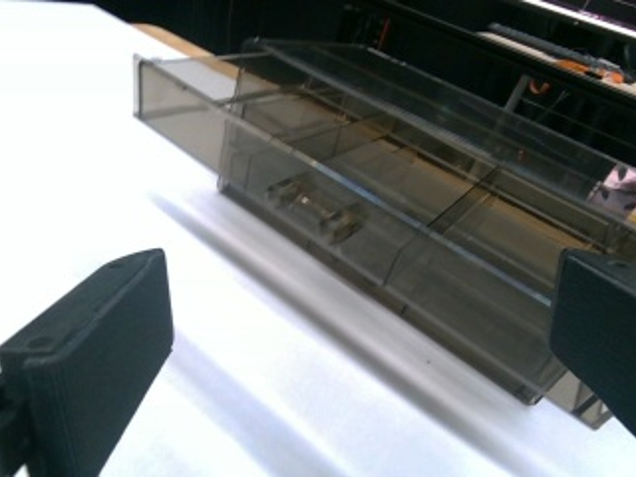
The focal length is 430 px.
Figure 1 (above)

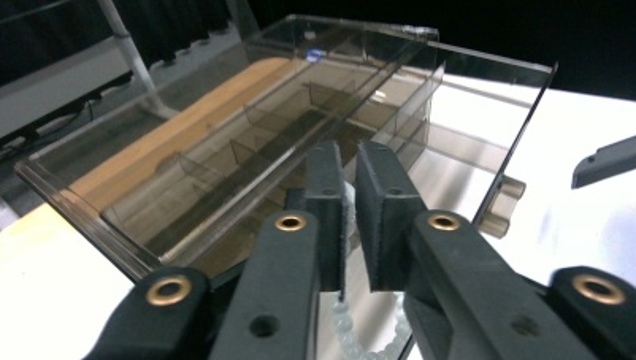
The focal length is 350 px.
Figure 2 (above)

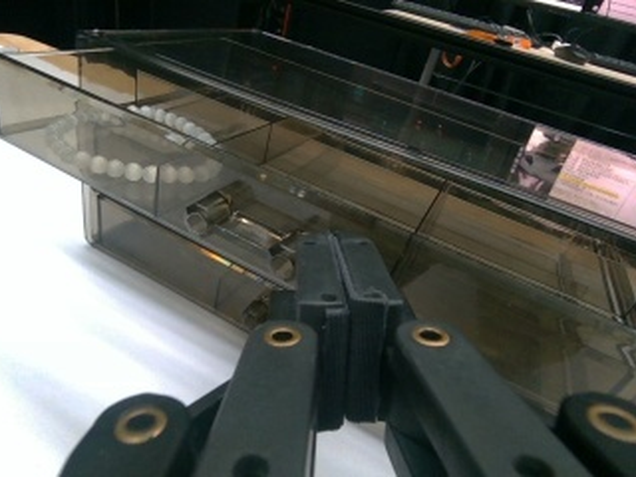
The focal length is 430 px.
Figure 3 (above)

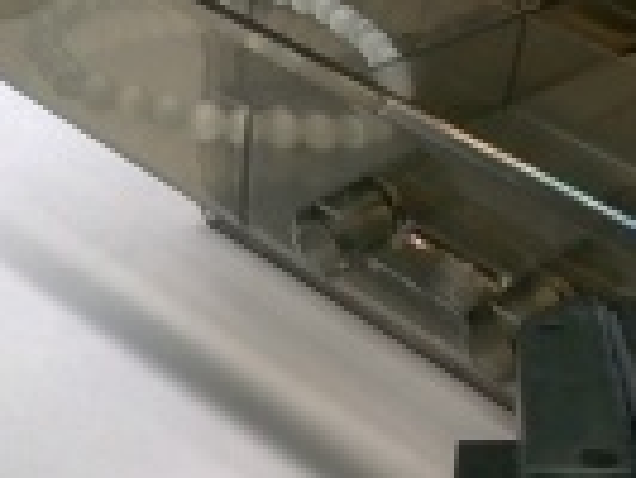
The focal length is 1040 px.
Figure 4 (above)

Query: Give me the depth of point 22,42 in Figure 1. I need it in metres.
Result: ~0.429 meters
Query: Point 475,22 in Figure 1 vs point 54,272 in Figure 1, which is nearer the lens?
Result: point 54,272 in Figure 1
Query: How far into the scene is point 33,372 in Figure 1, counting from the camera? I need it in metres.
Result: ~0.056 meters
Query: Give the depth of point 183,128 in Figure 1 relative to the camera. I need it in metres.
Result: ~0.191 meters
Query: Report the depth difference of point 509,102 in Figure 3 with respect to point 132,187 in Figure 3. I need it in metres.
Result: ~1.575 meters
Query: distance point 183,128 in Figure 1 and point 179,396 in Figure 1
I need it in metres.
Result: ~0.114 meters
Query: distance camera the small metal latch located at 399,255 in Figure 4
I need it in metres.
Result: ~0.137 meters
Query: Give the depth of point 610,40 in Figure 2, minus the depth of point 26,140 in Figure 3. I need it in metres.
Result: 0.404 meters
